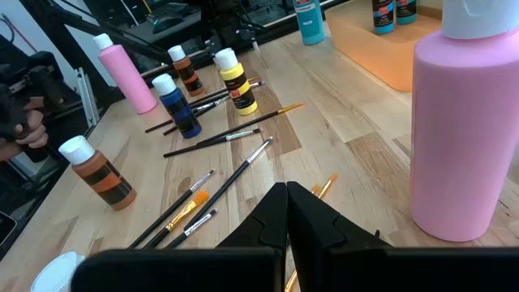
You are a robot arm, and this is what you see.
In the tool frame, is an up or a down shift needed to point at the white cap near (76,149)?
down
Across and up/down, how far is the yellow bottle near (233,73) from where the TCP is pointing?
left by 0.056 meters, up by 0.021 meters
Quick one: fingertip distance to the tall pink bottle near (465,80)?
0.093 meters
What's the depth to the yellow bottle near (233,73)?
0.369 meters
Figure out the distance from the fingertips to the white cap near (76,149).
0.275 meters
